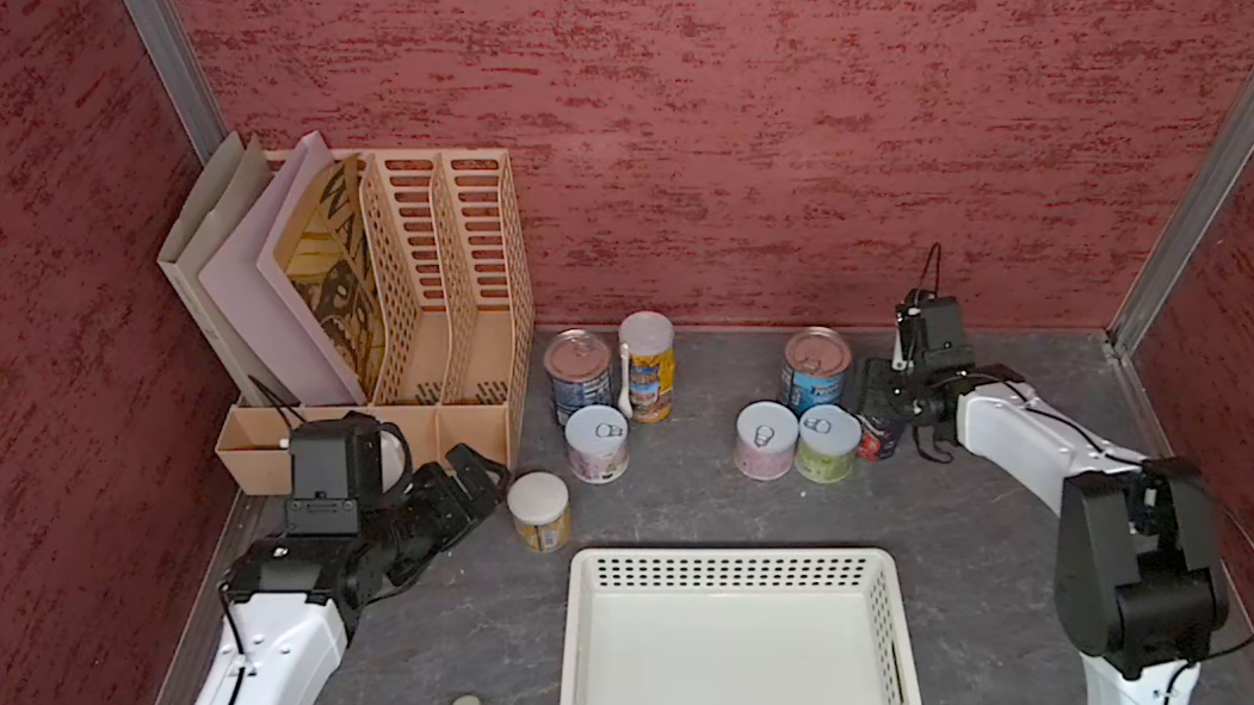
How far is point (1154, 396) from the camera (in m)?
1.22
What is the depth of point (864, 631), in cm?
95.0
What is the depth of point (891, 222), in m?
1.13
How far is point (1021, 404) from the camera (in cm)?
71.9
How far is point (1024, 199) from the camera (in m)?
1.10
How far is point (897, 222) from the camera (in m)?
1.13
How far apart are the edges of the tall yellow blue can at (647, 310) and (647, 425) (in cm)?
15.2
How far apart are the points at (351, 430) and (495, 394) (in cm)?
53.1
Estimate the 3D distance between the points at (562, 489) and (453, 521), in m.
0.25
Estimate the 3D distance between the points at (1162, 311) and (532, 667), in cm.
95.9
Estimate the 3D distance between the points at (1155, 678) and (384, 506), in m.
0.58
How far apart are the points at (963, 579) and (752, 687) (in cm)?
28.3
